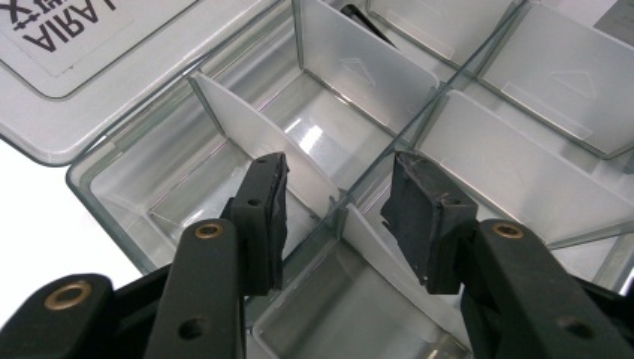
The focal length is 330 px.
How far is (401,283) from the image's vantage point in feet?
0.315

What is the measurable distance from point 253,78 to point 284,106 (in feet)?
0.072

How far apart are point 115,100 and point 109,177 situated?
0.089 feet

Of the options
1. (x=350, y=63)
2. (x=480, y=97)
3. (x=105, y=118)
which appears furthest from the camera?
(x=480, y=97)

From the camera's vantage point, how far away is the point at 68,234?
130mm

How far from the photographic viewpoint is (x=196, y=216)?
0.426 ft

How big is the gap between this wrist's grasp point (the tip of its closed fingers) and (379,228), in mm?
25

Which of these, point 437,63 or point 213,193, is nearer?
point 213,193

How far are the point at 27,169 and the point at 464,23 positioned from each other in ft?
0.649

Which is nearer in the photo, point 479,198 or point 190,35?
point 190,35

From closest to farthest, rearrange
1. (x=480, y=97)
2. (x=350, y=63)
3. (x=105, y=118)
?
(x=105, y=118)
(x=350, y=63)
(x=480, y=97)

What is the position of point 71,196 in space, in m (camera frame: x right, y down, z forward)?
(-0.104, 0.007, 0.136)

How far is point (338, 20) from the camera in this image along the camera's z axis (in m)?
0.111

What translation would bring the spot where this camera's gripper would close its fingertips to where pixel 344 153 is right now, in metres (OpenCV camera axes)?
(0.002, -0.013, 0.027)

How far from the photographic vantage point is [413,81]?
10.7 centimetres

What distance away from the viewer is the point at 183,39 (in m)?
0.106

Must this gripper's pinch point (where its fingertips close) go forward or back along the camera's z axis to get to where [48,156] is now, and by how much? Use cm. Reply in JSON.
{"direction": "back", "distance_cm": 1.9}

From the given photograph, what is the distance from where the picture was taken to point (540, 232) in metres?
0.119

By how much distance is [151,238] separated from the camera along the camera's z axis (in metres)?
0.128

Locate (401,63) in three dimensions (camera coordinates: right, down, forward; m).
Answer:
(0.027, -0.038, 0.105)

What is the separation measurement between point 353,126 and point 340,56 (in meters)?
0.031

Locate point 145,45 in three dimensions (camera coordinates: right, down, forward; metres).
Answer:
(-0.054, -0.042, 0.102)

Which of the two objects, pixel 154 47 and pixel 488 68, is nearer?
pixel 154 47

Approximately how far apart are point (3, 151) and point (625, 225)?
233 millimetres

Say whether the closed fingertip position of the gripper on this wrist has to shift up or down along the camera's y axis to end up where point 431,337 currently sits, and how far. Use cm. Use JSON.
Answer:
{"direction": "down", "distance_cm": 5.3}

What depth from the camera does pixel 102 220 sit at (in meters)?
0.088
